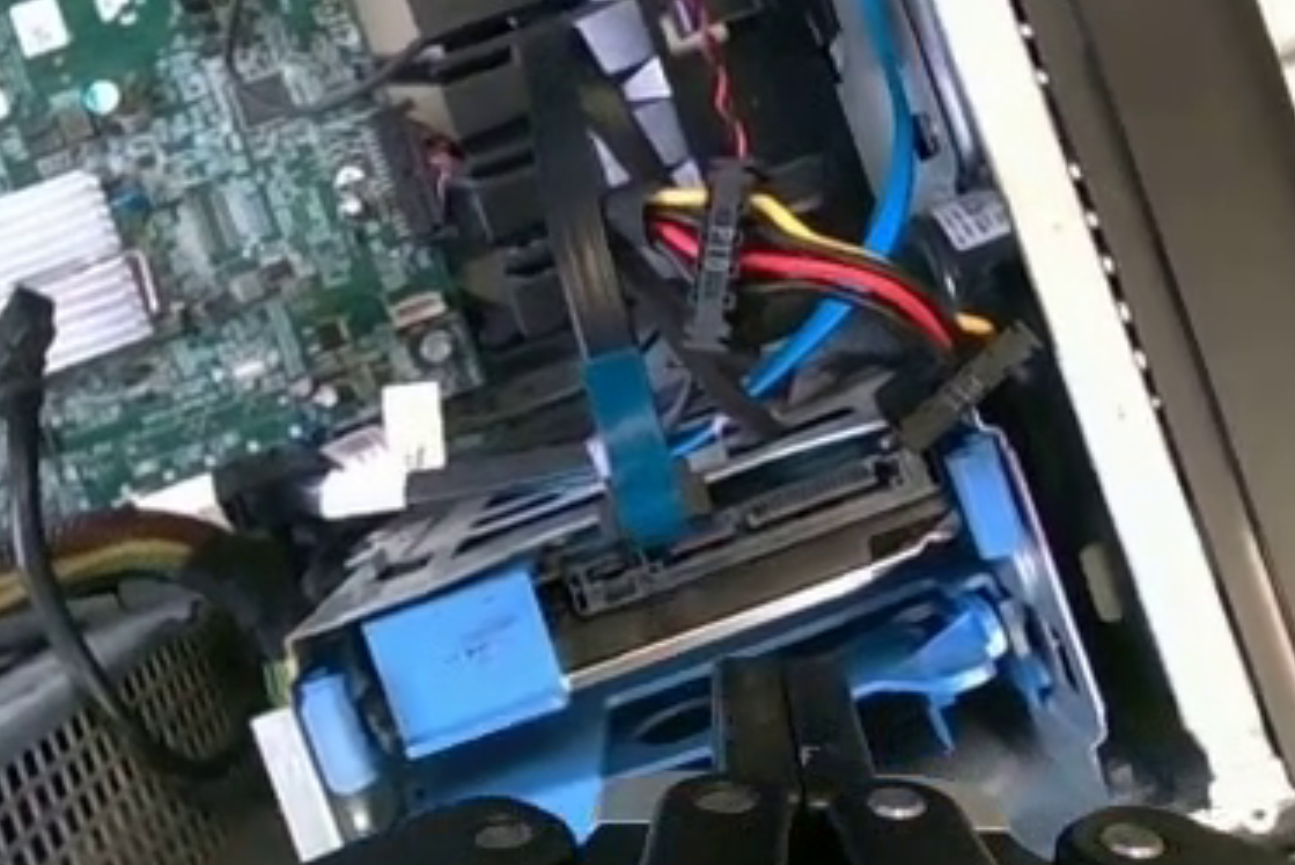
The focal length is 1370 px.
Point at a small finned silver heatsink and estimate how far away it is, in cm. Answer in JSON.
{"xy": [46, 237], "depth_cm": 33.5}
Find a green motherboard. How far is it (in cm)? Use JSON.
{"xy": [286, 279], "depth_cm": 34.5}
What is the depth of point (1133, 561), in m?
0.197
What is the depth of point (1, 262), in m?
0.335
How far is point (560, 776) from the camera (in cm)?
21.5
